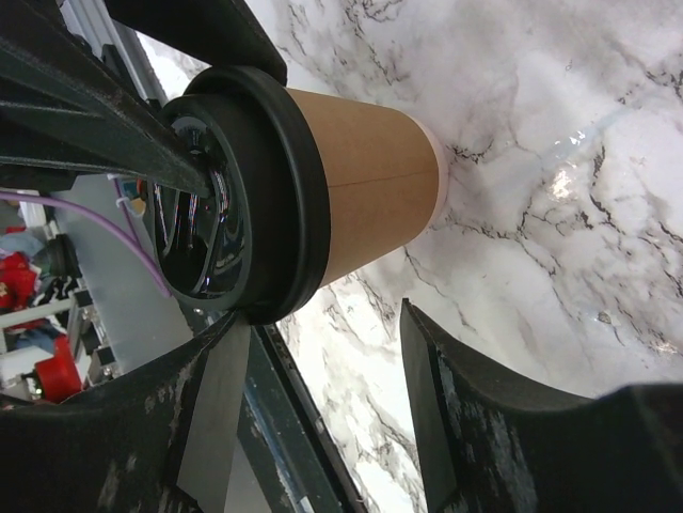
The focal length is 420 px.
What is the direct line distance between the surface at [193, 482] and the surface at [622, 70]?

Somewhere around 16.9 cm.

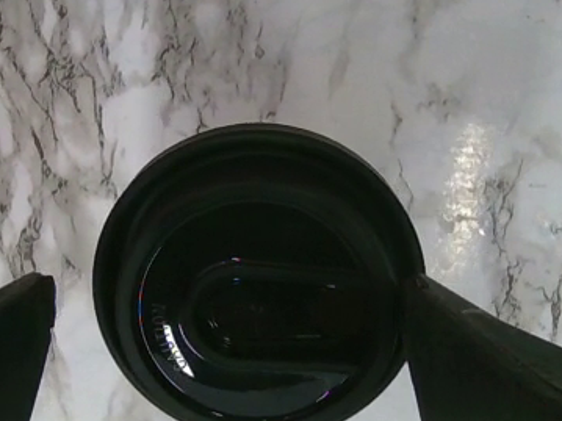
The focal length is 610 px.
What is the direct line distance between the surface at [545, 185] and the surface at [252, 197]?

Somewhere around 15.0 cm.

